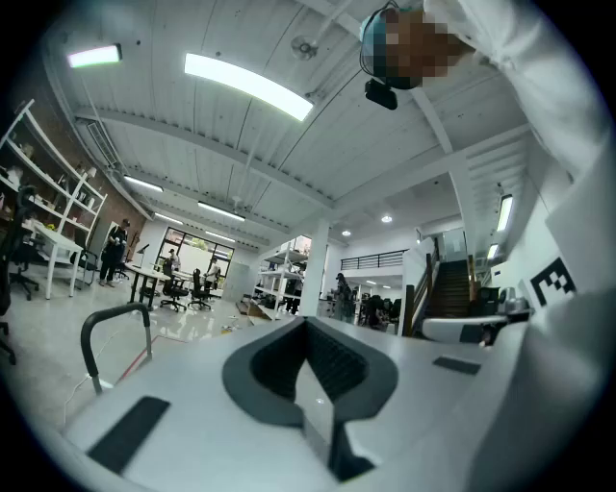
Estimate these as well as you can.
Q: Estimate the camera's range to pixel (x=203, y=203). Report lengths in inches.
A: about 106 in
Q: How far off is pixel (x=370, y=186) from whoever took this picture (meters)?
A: about 1.97 m
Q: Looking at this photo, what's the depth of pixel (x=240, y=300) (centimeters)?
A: about 519 cm
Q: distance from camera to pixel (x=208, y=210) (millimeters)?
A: about 3577 mm
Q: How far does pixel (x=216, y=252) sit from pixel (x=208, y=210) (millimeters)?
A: about 1796 mm
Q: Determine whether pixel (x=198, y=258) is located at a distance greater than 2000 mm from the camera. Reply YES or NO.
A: YES
